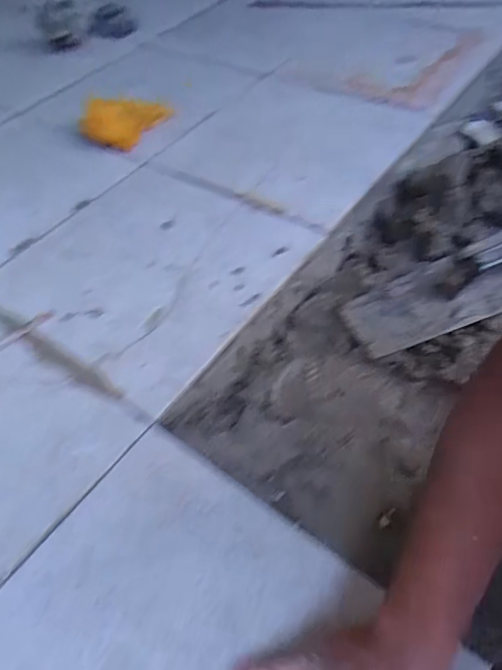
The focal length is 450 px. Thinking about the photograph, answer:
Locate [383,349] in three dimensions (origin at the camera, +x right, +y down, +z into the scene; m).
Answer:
(0.170, 0.020, 0.581)

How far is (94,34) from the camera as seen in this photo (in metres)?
1.224

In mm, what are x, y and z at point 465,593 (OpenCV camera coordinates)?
(156, 189, 316)

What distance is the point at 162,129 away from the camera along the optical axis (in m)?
0.903

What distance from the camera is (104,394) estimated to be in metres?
0.551

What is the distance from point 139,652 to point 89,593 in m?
0.073

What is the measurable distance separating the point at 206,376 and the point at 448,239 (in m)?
0.405

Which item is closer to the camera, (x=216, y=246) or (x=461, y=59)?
(x=216, y=246)

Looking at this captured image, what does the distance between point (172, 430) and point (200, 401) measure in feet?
0.171

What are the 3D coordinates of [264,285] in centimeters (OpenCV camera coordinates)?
(1.9, -6.9, 64.7)

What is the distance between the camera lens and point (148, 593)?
0.406 m

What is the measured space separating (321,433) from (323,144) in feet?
1.974

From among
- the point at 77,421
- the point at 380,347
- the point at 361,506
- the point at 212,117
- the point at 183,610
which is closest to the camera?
the point at 183,610

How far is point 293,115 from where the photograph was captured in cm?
94.4

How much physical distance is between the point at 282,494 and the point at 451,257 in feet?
1.360

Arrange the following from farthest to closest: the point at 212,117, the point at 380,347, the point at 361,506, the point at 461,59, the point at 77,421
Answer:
the point at 461,59 → the point at 212,117 → the point at 380,347 → the point at 77,421 → the point at 361,506

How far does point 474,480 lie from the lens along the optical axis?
324 mm

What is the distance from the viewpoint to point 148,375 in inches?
22.27

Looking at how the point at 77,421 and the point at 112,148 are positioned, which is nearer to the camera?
the point at 77,421

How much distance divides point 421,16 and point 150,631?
1395 mm

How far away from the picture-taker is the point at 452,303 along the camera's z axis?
1.991 ft

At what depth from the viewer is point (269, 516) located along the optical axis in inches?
17.47

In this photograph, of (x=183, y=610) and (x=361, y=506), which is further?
(x=361, y=506)
